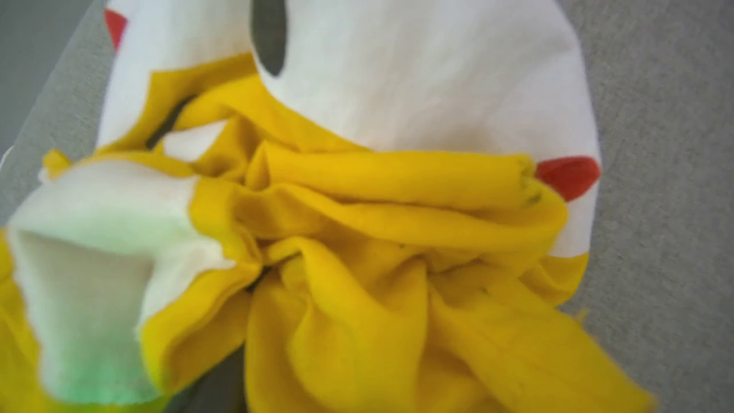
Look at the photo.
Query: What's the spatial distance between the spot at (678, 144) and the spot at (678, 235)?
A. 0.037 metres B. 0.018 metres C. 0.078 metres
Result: A
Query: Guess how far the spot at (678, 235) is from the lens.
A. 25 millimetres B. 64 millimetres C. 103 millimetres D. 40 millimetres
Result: C
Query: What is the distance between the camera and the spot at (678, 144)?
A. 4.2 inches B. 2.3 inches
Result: A
